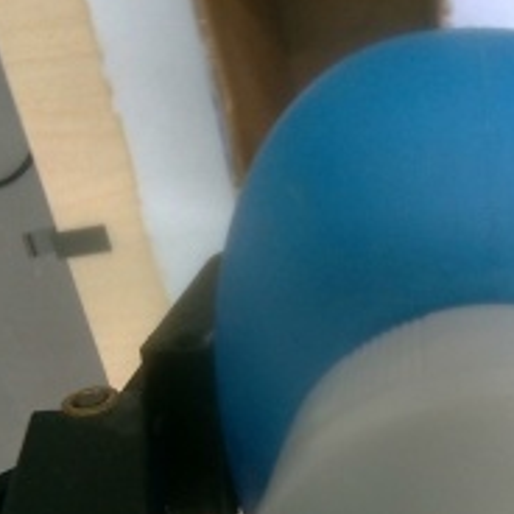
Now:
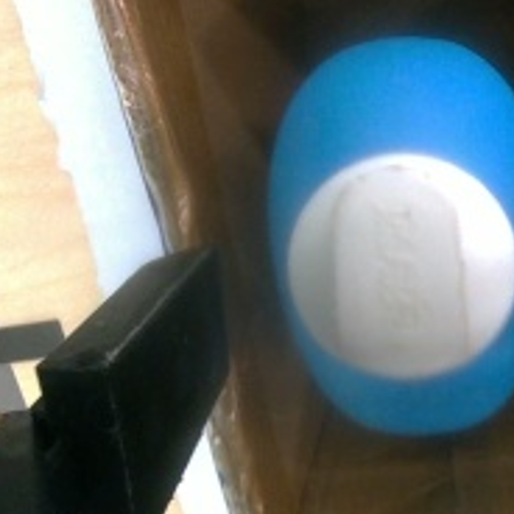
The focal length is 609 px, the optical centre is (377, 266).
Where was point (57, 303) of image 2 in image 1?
[103, 212]
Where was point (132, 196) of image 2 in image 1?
[163, 132]
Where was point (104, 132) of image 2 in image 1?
[144, 87]
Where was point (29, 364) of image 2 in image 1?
[80, 259]
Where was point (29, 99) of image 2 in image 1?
[89, 64]
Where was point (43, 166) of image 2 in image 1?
[98, 112]
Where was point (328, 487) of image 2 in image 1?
hidden
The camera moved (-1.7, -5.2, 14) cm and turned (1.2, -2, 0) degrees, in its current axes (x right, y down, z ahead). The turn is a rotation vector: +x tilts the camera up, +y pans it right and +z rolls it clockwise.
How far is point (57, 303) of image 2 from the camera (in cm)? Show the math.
In image 1: (103, 212)
Lens distortion: small
Corrected for the turn = (103, 212) rotated by (-1.2, 2, 0) degrees = (129, 226)
Shift in y = 226 − 303 = -77 px
Pixels from centre = 226 − 266 = -40 px
Depth = (focal length × move down − pixels from centre × move ahead) ÷ shift = (609 × (-5.2) − (-40) × 14) ÷ (-77) = (-3166.8 − (-560)) ÷ (-77) = -2606.8 ÷ (-77) = 33.9 cm
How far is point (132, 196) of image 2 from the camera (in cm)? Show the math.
In image 1: (163, 132)
Lens distortion: small
Corrected for the turn = (163, 132) rotated by (-1.2, 2, 0) degrees = (187, 147)
Shift in x = 187 − 132 = 55 px
Pixels from centre = 187 − 377 = -190 px
Depth = (focal length × move right − pixels from centre × move ahead) ÷ shift = (609 × (-1.7) − (-190) × 14) ÷ 55 = (-1035.3 − (-2660)) ÷ 55 = 1624.7 ÷ 55 = 29.5 cm
